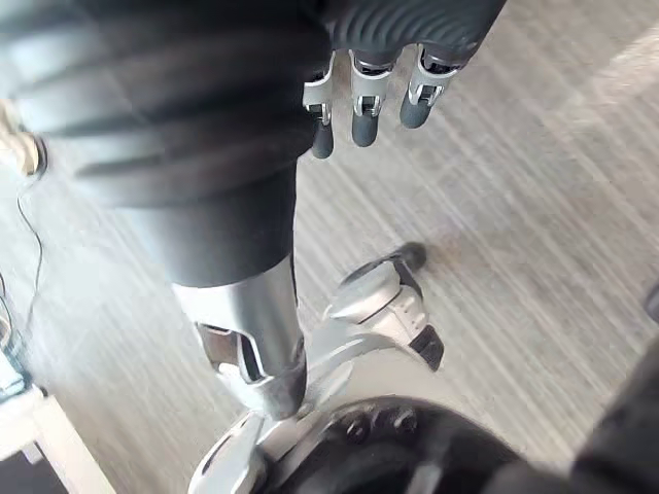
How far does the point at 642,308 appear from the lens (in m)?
0.471

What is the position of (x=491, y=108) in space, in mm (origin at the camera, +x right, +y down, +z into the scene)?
(281, -249, 515)

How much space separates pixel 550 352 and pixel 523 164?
12.62 inches

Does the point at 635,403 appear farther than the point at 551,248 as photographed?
No

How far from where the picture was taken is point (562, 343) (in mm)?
522

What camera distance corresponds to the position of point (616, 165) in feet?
1.515

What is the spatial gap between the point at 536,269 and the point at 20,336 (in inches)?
79.55

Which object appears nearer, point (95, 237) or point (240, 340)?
point (240, 340)

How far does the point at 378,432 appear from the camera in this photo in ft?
0.454

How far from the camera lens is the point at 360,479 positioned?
0.124 metres

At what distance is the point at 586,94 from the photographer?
463mm

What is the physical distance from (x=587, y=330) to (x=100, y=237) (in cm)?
130.9

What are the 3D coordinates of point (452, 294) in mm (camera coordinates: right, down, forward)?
(244, 67, 582)

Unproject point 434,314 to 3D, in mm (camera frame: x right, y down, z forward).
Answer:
(217, 107, 601)

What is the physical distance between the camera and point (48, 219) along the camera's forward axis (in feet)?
3.911

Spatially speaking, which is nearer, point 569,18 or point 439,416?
point 439,416

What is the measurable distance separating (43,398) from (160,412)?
0.746 meters

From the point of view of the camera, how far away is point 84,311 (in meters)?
1.172

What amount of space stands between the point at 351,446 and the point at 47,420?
1.761 meters

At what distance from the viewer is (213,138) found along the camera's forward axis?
0.051m

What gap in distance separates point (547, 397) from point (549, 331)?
0.392ft

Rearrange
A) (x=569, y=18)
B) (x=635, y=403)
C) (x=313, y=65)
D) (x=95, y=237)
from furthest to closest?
(x=95, y=237)
(x=569, y=18)
(x=635, y=403)
(x=313, y=65)

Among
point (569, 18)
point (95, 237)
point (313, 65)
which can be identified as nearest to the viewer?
point (313, 65)
